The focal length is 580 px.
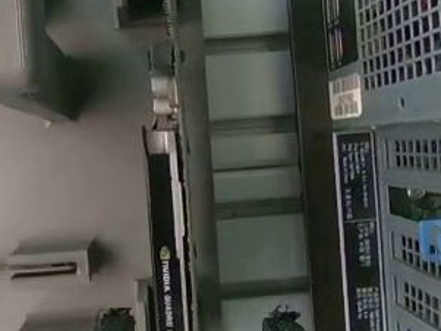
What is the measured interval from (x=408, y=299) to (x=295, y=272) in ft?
0.18

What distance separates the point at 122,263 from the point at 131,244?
0.033ft

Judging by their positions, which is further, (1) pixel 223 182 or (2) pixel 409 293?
(1) pixel 223 182

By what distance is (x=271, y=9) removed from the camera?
0.28m

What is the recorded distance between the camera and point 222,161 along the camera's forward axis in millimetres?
283

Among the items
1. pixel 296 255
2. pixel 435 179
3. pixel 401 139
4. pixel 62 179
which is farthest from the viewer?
pixel 296 255

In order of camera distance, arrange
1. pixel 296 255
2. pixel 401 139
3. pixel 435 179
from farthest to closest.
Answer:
pixel 296 255 → pixel 401 139 → pixel 435 179

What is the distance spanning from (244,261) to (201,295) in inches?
1.05

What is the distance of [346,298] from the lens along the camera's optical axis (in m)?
0.27

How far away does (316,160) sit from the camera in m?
0.27

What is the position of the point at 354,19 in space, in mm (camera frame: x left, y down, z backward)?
(-52, -58, -234)

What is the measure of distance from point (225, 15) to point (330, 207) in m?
0.10

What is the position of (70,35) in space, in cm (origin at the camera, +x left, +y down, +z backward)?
(7.1, -6.1, -26.7)

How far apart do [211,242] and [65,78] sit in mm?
105

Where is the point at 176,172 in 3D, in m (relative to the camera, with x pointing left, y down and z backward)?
(0.015, 0.002, -0.198)

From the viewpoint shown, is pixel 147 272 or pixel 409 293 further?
pixel 147 272

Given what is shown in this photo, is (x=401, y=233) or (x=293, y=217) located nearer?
(x=401, y=233)

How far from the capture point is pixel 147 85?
0.891 ft

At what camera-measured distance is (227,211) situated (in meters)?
0.28

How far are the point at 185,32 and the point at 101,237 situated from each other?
0.345 feet

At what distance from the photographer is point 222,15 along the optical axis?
0.28 m

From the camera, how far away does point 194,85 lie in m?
0.28

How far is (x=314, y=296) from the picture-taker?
27.4 cm
